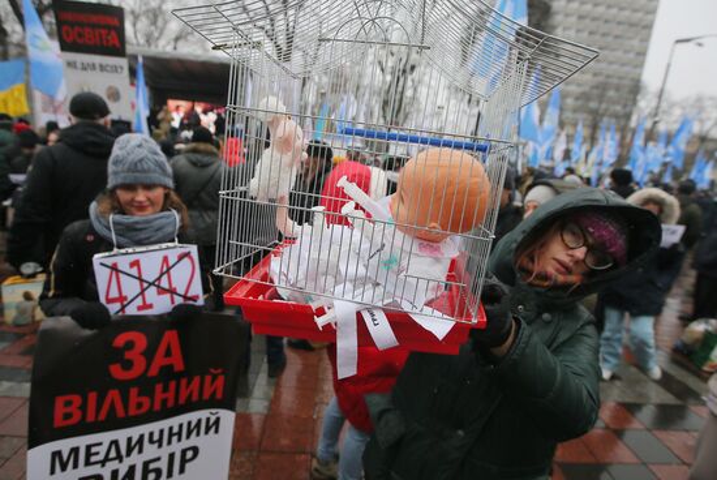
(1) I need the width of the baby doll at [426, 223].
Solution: About 19.0 cm.
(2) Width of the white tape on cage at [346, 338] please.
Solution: About 3.2 cm.
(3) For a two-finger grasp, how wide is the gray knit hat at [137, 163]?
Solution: About 16.8 cm.
